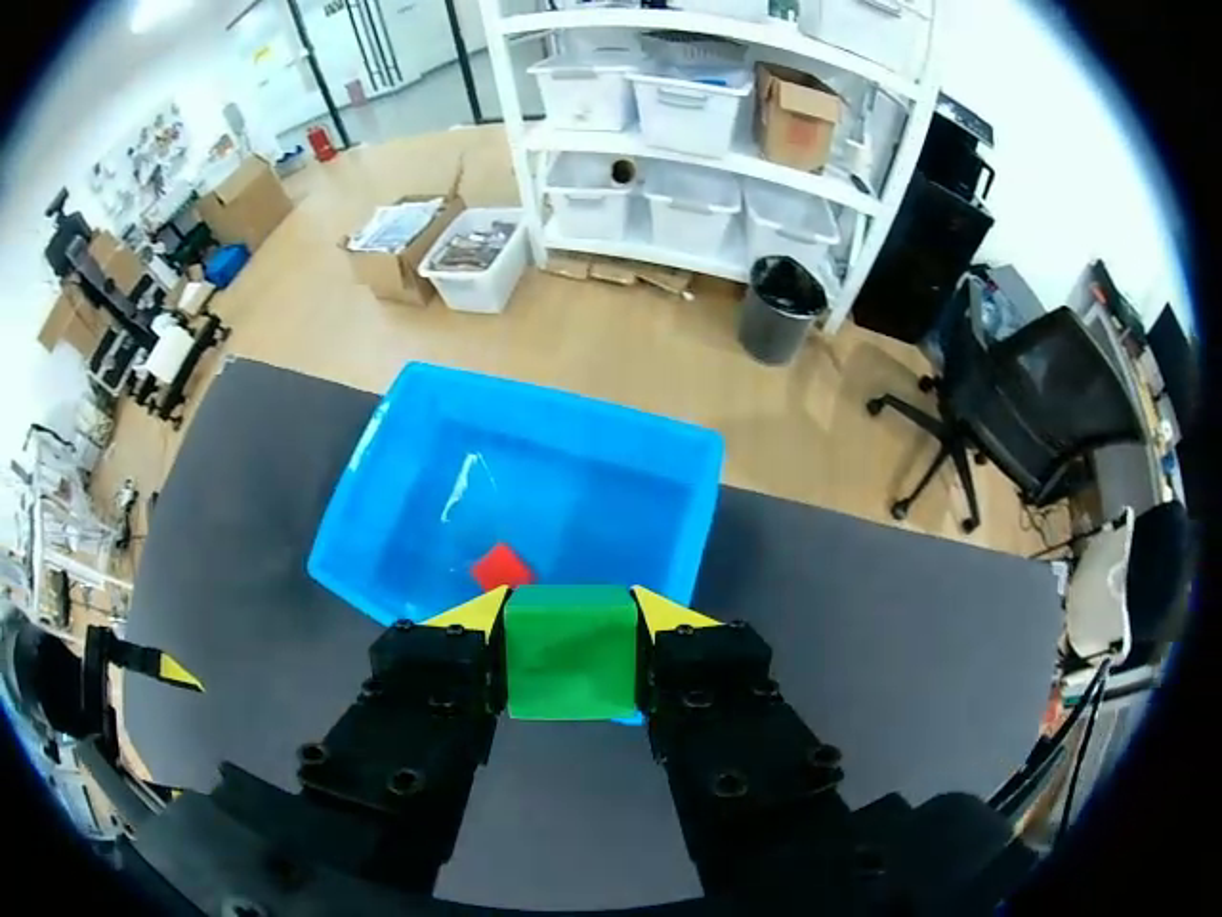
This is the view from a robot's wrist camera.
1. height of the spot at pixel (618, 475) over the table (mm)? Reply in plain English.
Its height is 0 mm.
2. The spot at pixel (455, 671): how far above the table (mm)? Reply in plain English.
It's 193 mm up.
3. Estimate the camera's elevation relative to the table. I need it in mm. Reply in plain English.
The camera is at 275 mm.
